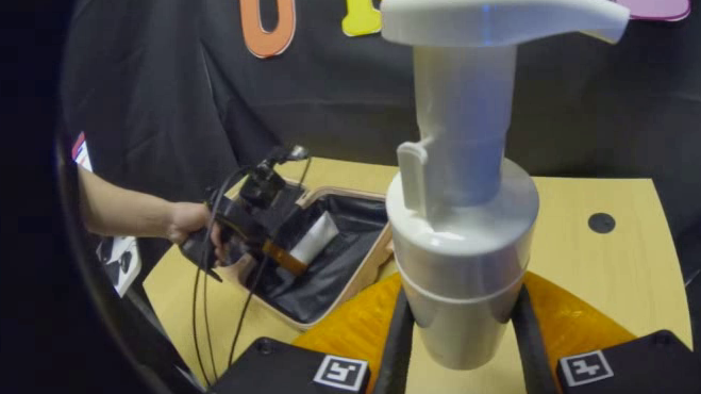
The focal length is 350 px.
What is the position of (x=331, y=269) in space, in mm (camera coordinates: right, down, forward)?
(-39, 146, 612)

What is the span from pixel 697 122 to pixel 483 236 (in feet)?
2.380

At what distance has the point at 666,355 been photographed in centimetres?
5.3

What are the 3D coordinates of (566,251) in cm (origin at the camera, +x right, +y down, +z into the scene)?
(34.0, 11.2, 48.3)

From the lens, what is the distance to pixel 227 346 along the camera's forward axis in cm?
53.6

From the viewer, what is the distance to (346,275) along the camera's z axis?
0.593m

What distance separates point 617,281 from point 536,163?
0.358 metres

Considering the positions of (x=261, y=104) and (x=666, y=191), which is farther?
(x=261, y=104)

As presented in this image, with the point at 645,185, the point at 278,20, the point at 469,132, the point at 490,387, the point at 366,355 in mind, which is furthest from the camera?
the point at 278,20

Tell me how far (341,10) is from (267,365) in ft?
2.595

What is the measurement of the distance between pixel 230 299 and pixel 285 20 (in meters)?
0.722

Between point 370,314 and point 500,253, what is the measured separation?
2.30 inches

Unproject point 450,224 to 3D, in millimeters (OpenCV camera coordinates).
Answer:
(24, 8, 84)

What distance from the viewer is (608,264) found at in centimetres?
42.9

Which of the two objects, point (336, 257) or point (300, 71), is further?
point (300, 71)

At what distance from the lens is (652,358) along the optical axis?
0.180ft

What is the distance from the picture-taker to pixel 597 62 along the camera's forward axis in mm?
455

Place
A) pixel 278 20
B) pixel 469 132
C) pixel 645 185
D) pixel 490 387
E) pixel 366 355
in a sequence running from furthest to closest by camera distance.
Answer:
pixel 278 20
pixel 645 185
pixel 490 387
pixel 366 355
pixel 469 132

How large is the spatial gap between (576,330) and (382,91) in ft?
2.463

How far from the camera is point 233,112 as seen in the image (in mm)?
1040

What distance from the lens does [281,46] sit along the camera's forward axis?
822mm

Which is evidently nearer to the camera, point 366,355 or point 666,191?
point 366,355

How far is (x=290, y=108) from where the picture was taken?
0.924 meters
